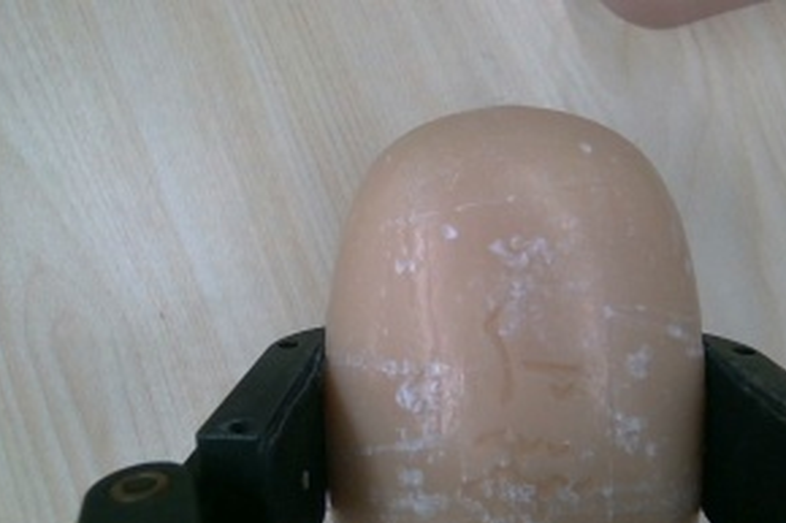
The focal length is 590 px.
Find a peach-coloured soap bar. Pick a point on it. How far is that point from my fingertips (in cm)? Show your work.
Where the fingertips would meet: at (495, 359), depth: about 11.2 cm
Peach-coloured soap bar: at (516, 383), depth: about 7.0 cm
Forward = object depth - fingertip depth = 7.0 - 11.2 = -4.2 cm
Right of the fingertips: about -0.1 cm
Down from the fingertips: about 0.0 cm
Distance = sqrt(forward^2 + right^2 + down^2) = sqrt((-4.2)^2 + (-0.1)^2 + 0.0^2) = 4.2 cm
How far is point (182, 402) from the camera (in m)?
0.151
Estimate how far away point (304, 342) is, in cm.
8.8
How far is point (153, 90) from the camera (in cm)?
15.7
